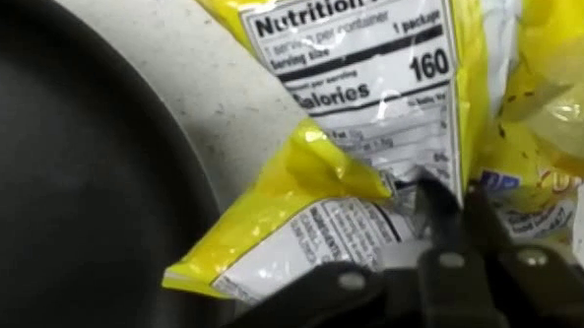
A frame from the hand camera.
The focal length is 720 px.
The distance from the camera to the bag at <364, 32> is 15 centimeters.
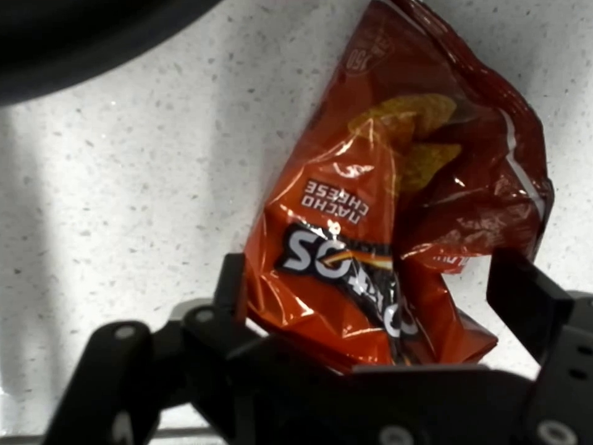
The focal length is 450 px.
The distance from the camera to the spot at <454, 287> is 25 centimeters.
